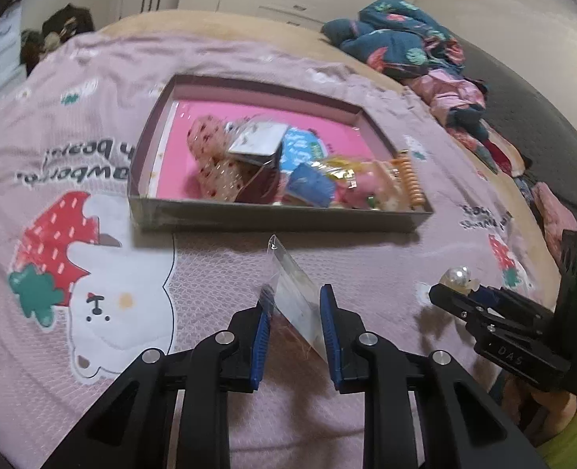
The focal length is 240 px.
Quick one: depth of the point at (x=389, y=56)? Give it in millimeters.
846 mm

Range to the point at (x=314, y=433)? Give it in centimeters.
11.7 cm

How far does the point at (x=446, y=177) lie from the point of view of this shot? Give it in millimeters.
380 mm

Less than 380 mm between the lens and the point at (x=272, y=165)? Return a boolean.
true

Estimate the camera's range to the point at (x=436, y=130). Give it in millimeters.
549 mm

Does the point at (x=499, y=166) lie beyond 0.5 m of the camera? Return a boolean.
true

